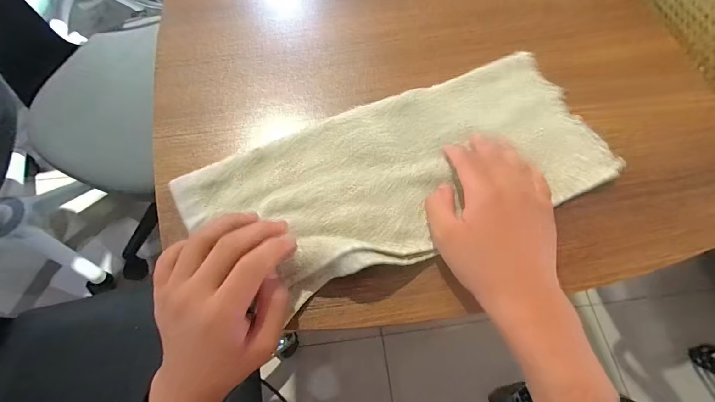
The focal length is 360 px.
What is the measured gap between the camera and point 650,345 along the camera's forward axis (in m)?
1.16

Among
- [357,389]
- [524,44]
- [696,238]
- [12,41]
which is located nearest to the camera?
[696,238]

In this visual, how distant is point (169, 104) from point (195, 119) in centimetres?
3.0

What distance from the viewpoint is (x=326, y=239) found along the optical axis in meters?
0.27

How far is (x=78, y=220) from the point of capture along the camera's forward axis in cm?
114.1

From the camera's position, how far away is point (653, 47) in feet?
1.38

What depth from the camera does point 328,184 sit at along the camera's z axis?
12.46 inches

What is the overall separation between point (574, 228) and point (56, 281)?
140.2cm

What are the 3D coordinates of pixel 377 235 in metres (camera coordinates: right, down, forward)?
(0.017, 0.029, 0.298)

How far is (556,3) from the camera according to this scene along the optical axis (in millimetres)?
450

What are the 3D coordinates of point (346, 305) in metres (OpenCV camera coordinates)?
(-0.009, 0.083, 0.282)

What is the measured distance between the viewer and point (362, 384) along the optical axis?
3.079ft

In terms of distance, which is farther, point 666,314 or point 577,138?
point 666,314

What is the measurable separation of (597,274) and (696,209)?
0.13m

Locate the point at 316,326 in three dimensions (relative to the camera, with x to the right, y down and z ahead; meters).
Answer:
(-0.031, 0.095, 0.272)

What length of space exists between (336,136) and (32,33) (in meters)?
0.81

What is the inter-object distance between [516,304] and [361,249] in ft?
0.37

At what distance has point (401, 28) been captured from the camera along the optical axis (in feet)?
1.41

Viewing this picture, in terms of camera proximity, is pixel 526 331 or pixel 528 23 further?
pixel 528 23

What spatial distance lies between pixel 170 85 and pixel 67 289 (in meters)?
1.20

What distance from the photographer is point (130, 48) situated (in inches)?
32.08

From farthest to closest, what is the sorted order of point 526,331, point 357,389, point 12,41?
point 357,389 → point 12,41 → point 526,331
